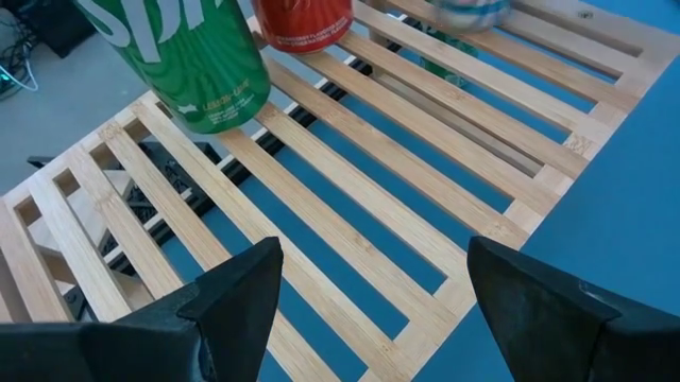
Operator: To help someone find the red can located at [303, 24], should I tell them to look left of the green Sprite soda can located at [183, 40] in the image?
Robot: No
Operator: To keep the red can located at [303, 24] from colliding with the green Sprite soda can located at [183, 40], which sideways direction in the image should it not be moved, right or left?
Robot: Left
